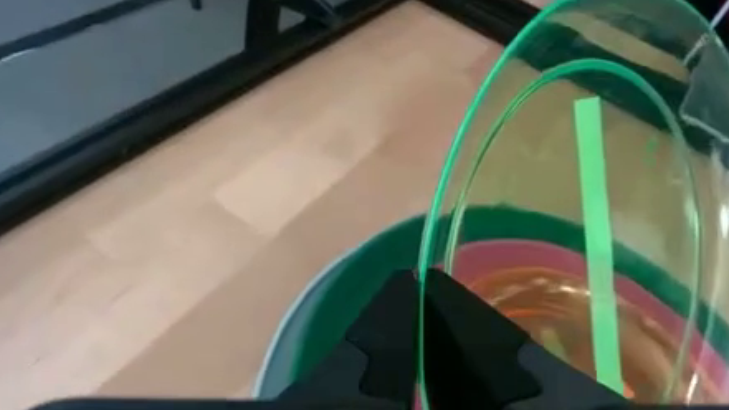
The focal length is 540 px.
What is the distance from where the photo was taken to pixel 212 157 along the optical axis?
1.090ft

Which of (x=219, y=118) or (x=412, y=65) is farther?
(x=412, y=65)

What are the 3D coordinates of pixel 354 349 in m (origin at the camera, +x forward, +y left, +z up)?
(0.070, 0.001, -0.019)

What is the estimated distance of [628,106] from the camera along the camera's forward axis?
145 mm

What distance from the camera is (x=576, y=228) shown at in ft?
0.45

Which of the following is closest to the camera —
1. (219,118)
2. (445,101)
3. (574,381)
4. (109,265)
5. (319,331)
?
(574,381)

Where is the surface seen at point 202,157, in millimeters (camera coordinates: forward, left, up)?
(330, 100, 29)

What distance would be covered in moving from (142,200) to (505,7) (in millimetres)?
399

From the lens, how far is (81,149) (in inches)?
11.62

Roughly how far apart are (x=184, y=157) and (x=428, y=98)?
0.643ft

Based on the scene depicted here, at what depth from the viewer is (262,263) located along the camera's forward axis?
29.1 cm

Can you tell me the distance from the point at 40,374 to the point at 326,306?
12.6 centimetres

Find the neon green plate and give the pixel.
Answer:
(607, 202)

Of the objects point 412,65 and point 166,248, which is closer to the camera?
point 166,248

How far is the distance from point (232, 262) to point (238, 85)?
142mm

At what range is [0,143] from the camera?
134.1 centimetres

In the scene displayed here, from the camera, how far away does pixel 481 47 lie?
0.49 m

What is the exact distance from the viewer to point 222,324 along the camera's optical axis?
26.3 centimetres
